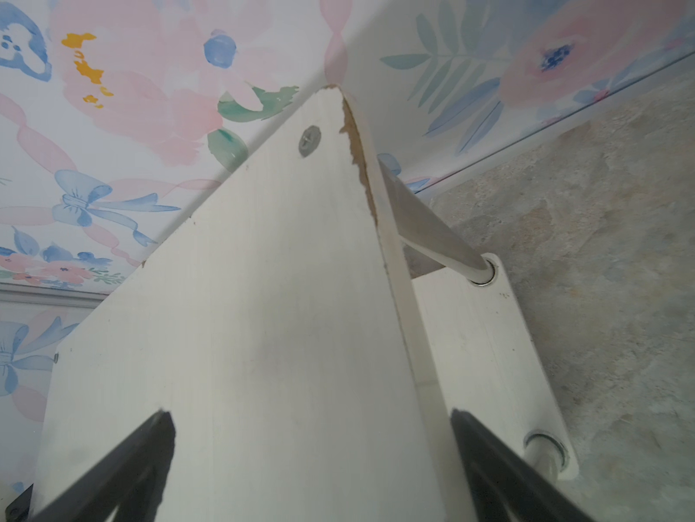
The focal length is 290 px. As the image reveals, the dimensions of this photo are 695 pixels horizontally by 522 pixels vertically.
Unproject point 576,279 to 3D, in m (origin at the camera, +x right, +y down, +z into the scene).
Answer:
(0.243, 0.019, 0.351)

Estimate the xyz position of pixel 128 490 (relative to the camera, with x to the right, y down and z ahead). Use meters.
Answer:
(-0.054, 0.053, 0.066)

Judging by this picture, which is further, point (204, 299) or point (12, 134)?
point (12, 134)

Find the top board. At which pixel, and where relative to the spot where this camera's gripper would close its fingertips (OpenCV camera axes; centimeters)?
[259,316], offset (-3.3, -2.3, 5.4)

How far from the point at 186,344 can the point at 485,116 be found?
1.308ft

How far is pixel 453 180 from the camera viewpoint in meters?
0.455

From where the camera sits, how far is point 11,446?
19.43 inches

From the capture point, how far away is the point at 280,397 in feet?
0.424

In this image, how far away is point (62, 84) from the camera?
24.1cm

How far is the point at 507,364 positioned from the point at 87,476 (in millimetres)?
376

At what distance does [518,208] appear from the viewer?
0.395 meters

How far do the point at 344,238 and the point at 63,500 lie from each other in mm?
106

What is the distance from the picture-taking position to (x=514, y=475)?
0.070 meters

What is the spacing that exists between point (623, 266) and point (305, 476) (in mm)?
370

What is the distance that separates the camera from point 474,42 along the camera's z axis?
0.292 meters

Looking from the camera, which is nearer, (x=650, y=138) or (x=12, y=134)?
(x=12, y=134)

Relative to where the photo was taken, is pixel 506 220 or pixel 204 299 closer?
pixel 204 299

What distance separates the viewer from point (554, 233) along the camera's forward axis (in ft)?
1.214
